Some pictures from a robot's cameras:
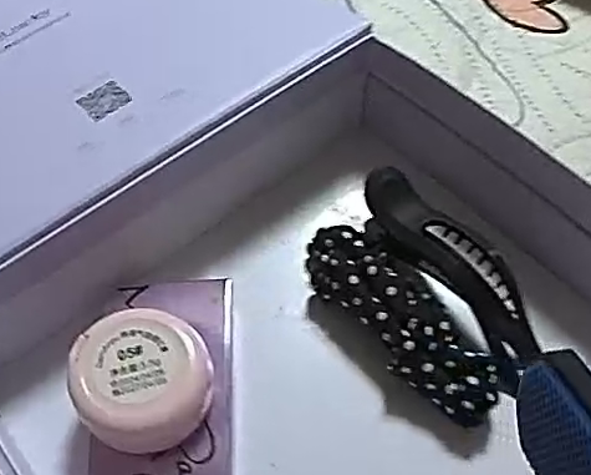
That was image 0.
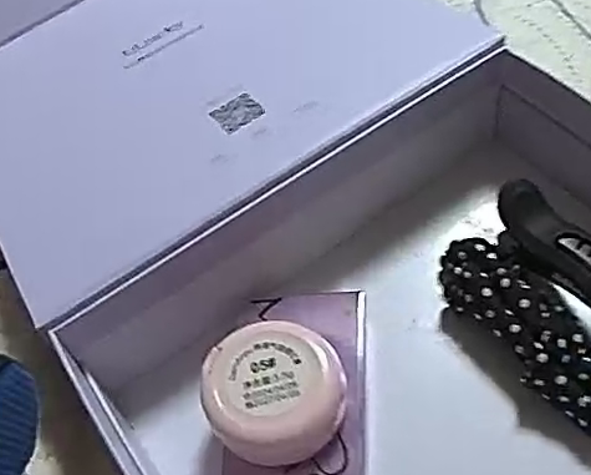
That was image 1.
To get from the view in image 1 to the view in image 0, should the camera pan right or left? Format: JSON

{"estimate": "right"}

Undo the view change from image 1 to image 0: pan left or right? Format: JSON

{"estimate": "left"}

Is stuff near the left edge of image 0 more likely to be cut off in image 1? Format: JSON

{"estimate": "no"}

